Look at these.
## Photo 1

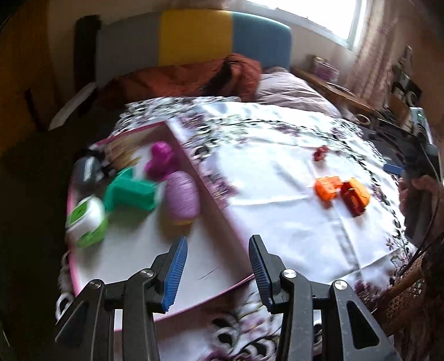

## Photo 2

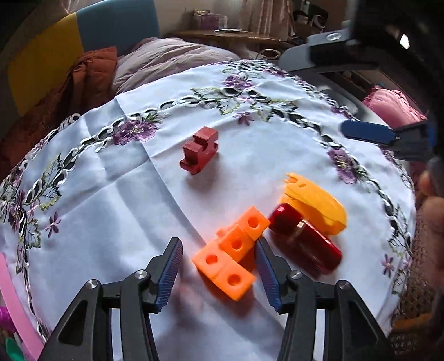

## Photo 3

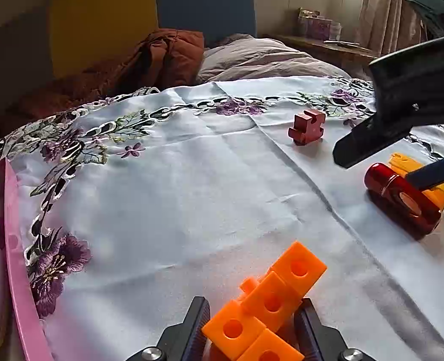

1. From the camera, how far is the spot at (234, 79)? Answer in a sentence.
Seen from the camera, the spot at (234, 79) lies at a depth of 0.565 m.
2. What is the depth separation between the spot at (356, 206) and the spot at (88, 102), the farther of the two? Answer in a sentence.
The depth of the spot at (88, 102) exceeds that of the spot at (356, 206) by 0.358 m.
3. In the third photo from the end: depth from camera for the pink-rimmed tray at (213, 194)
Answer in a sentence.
The distance from the camera to the pink-rimmed tray at (213, 194) comes out to 0.212 m.
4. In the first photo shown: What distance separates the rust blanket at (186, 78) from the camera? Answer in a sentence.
In camera coordinates, the rust blanket at (186, 78) has a depth of 0.653 m.
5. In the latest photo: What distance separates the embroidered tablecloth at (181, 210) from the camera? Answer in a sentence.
The distance from the camera to the embroidered tablecloth at (181, 210) is 0.175 m.
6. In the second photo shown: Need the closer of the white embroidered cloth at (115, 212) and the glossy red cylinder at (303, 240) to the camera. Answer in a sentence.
Looking at the white embroidered cloth at (115, 212) and the glossy red cylinder at (303, 240), the camera sits closer to the glossy red cylinder.
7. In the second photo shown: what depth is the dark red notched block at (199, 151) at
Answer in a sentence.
From the lens, the dark red notched block at (199, 151) is about 0.146 m away.
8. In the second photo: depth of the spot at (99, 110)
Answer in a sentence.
The spot at (99, 110) has a depth from the camera of 0.226 m.
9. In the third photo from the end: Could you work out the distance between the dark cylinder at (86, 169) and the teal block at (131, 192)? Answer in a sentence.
The vector from the dark cylinder at (86, 169) to the teal block at (131, 192) has a length of 0.095 m.
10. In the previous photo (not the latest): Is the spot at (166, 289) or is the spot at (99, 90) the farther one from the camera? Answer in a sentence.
Given the spot at (166, 289) and the spot at (99, 90), the farther one from the lens is the spot at (99, 90).
